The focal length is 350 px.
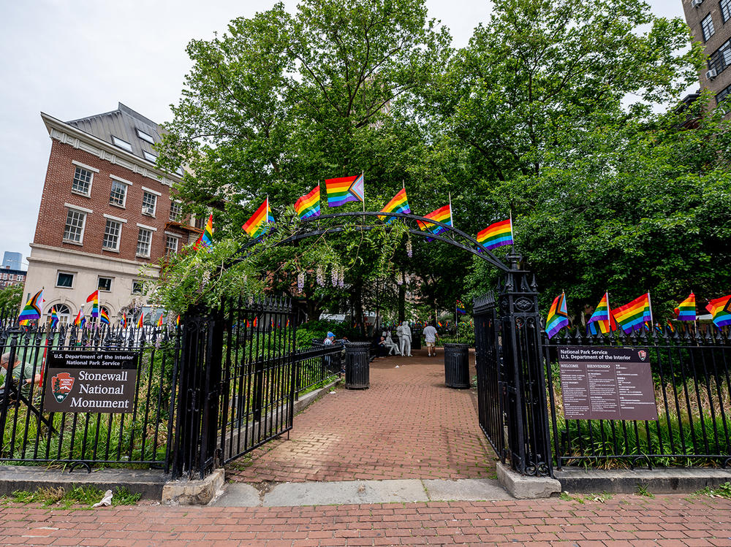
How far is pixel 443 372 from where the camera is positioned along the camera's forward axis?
14062 mm

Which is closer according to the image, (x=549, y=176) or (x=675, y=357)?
(x=675, y=357)

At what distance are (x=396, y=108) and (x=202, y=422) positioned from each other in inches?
692

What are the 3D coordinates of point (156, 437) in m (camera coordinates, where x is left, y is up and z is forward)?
(2.47, -1.95, 4.12)

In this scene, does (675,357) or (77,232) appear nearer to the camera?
(675,357)

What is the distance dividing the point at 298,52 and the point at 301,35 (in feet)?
2.49

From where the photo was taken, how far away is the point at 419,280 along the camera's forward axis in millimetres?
25812

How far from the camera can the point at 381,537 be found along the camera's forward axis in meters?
3.31

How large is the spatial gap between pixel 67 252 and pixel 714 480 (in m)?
31.4

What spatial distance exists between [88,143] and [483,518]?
32.3m

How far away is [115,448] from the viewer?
4.85 metres

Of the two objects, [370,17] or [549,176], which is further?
[370,17]

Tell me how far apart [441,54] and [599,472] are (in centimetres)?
1956

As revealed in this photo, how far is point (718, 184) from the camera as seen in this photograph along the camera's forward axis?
8.41 meters

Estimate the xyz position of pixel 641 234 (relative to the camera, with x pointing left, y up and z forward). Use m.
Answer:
(-7.16, 1.02, 9.03)

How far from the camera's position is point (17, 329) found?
4961 mm

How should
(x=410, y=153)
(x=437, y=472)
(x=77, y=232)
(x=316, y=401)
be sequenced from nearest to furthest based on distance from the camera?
(x=437, y=472)
(x=316, y=401)
(x=410, y=153)
(x=77, y=232)

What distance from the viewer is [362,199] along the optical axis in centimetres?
529

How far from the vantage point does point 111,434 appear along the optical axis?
5.05m

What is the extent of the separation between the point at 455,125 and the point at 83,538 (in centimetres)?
1826

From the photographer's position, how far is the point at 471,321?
27.2 metres

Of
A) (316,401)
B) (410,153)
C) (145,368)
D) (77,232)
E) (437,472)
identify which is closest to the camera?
(437,472)

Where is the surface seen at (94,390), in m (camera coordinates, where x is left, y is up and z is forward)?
(3.43, -1.48, 4.41)
